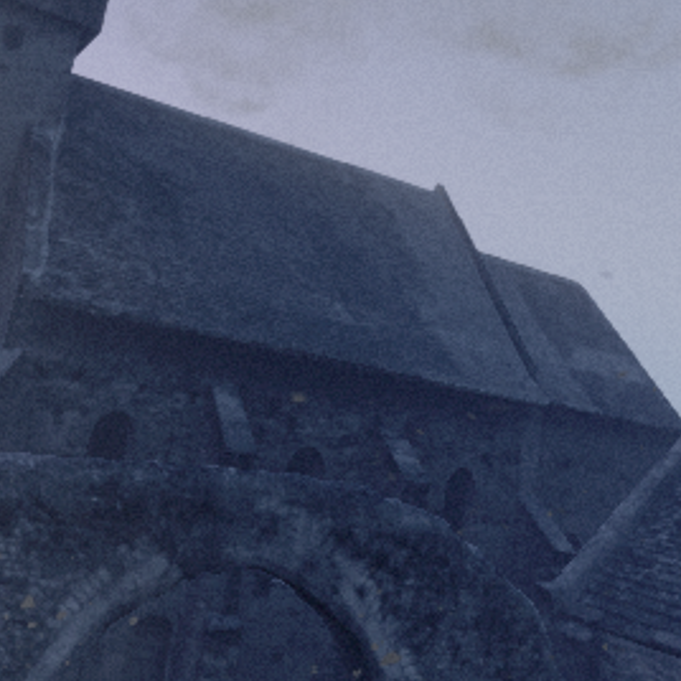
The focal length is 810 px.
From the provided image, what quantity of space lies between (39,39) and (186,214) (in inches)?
208

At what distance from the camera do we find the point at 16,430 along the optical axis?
14.4 meters

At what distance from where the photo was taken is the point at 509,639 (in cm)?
1453

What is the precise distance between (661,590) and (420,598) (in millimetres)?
7219

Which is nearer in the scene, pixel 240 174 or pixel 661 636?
pixel 661 636

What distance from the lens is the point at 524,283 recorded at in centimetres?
2670

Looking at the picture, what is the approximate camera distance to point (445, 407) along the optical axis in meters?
20.2

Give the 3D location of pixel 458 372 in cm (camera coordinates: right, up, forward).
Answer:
(269, -57, 2037)

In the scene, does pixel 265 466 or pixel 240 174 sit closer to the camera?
pixel 265 466

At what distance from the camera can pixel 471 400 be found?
20.7m

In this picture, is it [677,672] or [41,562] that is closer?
[41,562]

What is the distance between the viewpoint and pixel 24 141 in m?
16.8

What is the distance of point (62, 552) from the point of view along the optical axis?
10971 millimetres

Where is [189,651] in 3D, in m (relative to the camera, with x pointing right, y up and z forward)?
(-2.79, -5.33, 15.48)

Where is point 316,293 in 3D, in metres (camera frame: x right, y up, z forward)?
(-0.63, 1.20, 19.20)

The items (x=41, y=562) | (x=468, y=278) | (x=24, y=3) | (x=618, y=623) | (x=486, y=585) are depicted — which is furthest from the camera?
(x=468, y=278)

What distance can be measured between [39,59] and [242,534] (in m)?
11.5

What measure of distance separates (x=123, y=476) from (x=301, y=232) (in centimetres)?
1033

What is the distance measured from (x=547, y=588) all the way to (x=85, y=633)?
37.0 ft

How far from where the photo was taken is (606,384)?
24.7 metres

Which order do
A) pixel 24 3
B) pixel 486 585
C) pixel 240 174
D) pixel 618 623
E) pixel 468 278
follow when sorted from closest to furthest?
pixel 486 585
pixel 24 3
pixel 618 623
pixel 240 174
pixel 468 278

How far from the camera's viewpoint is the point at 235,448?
15.6 m

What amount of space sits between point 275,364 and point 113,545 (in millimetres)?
6848
